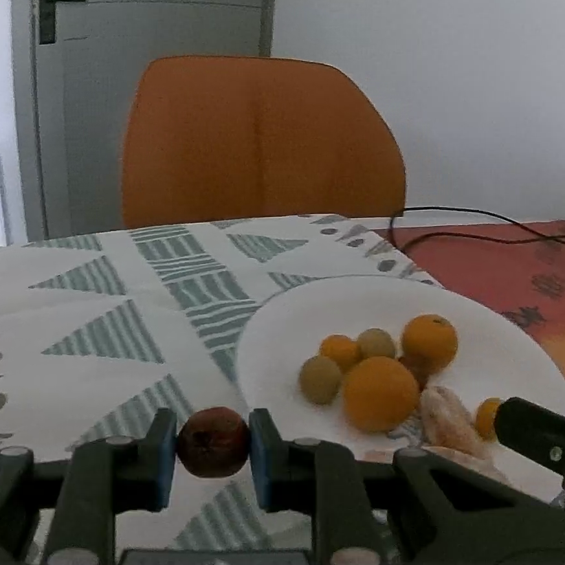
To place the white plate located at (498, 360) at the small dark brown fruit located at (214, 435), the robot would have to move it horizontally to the left in the image.
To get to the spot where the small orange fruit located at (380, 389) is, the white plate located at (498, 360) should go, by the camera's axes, 102 millimeters to the left, 8 millimeters down and 38 millimeters back.
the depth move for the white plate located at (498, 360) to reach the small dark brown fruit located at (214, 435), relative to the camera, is closer
